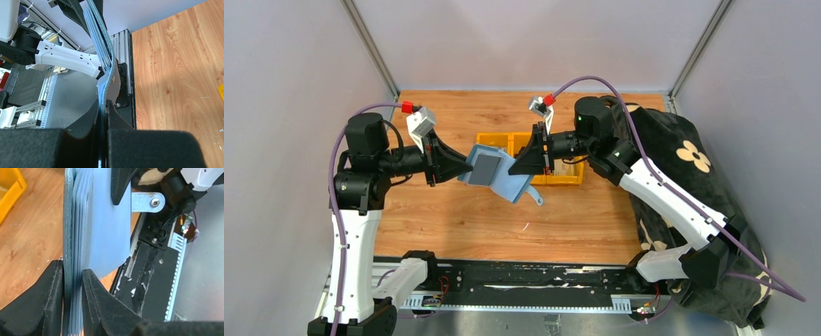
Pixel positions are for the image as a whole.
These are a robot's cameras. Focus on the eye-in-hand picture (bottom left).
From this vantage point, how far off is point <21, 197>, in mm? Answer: ~584 mm
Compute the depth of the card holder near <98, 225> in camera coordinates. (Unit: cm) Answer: ~19.0 cm
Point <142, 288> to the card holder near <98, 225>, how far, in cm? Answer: ~42.8 cm
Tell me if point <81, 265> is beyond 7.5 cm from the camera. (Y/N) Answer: Y
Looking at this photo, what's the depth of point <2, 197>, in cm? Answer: ~55.5 cm
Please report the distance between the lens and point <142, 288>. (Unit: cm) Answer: ~60.2 cm
